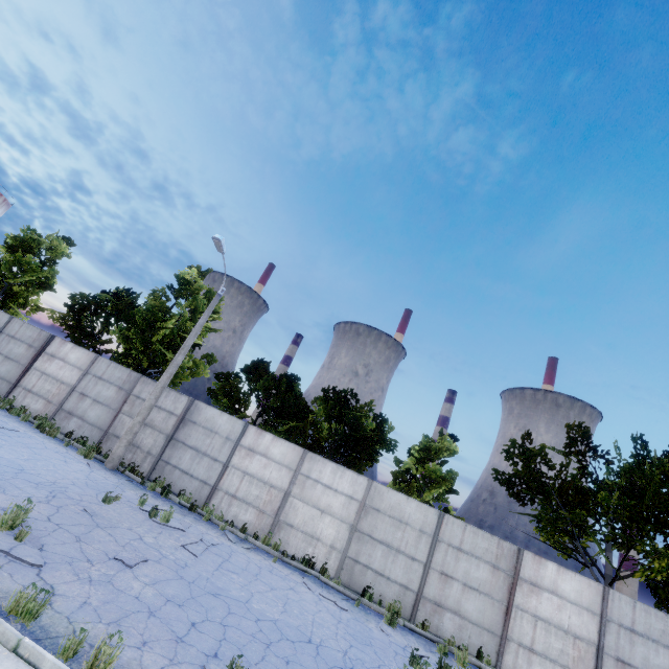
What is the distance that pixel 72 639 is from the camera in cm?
434

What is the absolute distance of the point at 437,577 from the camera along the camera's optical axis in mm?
12039

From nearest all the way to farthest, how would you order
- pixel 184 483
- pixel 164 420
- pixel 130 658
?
1. pixel 130 658
2. pixel 184 483
3. pixel 164 420

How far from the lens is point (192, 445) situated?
47.9 ft

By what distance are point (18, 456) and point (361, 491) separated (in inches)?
453

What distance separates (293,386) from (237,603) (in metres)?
11.6

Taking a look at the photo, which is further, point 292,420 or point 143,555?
point 292,420

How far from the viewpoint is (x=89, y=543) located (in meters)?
7.25

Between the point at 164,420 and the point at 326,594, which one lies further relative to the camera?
the point at 164,420

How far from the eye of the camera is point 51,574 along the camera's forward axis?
573 cm

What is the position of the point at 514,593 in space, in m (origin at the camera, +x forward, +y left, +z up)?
(11.64, -6.28, -9.00)

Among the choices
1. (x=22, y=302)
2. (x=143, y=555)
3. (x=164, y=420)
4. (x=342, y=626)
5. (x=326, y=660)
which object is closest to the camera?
(x=326, y=660)

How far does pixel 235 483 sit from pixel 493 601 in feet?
34.0

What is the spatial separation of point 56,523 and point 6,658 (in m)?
4.21

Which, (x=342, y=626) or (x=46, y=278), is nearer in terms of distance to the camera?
(x=342, y=626)

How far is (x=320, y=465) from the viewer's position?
13.9 meters

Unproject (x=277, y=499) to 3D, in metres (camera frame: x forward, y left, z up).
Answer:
(13.51, 2.30, -6.65)

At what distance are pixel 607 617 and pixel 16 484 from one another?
60.4 ft

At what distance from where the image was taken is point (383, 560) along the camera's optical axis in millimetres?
12367

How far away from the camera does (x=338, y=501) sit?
43.7 ft

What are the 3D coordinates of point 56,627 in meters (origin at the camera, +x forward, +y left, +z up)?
(4.70, 3.90, -4.12)

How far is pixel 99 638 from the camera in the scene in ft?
16.0

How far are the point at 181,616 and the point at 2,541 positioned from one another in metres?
3.42
